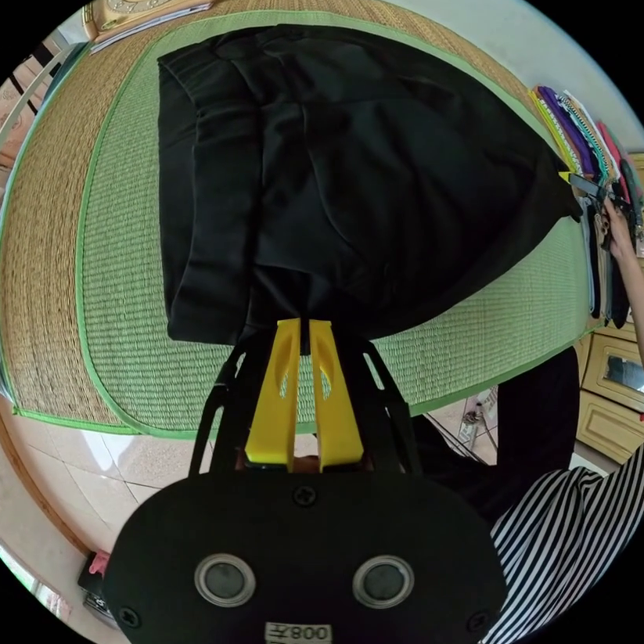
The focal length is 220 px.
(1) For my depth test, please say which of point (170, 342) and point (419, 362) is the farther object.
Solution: Point (419, 362).
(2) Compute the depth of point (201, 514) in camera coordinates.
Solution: 1.4 inches.
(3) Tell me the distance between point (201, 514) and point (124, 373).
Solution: 8.6 inches.
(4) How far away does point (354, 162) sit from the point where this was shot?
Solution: 7.2 inches.
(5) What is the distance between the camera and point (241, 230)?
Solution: 6.3 inches.
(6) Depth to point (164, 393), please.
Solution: 7.0 inches.
